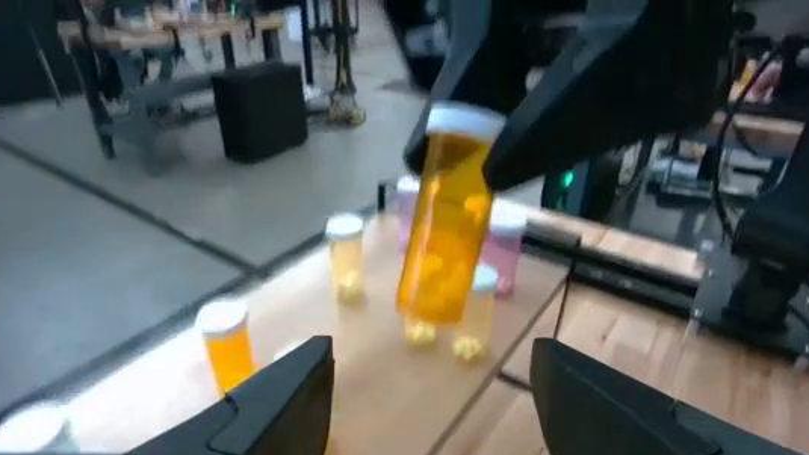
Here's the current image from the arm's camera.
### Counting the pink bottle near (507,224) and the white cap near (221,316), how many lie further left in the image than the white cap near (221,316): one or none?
None.

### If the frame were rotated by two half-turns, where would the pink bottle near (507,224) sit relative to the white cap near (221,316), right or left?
Right.

